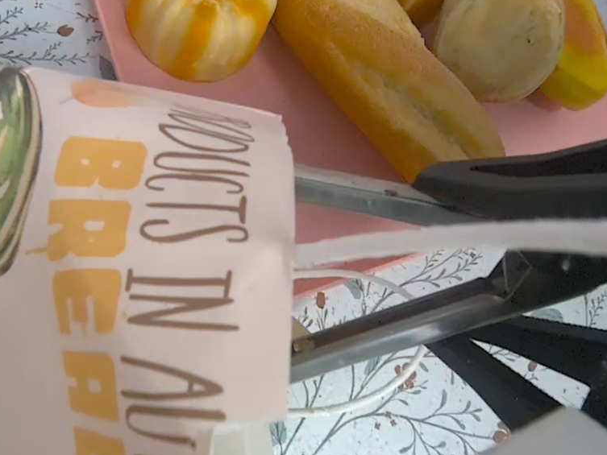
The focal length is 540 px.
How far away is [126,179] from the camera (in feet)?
0.42

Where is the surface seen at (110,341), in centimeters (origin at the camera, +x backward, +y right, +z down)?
(-11.4, -4.3, 2.4)

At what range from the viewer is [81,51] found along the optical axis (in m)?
0.32

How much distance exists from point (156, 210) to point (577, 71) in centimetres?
37.6

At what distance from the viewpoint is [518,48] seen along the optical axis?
0.38 metres

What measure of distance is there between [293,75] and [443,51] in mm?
100

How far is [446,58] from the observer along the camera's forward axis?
1.284ft

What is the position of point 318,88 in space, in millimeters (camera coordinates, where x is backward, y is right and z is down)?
(-374, 6, -87)

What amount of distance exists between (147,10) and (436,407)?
0.922ft

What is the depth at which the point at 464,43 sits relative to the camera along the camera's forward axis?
1.261 ft

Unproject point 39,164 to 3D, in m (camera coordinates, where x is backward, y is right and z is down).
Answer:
(-0.126, -0.066, -0.015)

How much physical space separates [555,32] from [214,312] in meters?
0.34

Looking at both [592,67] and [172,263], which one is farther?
[592,67]

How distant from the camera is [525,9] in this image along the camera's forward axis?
0.37 metres

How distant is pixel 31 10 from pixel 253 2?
0.14m

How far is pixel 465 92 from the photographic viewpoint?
1.141 ft

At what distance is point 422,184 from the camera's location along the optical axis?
195 millimetres

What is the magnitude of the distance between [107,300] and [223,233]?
3.0 cm

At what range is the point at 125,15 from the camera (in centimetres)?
33.0
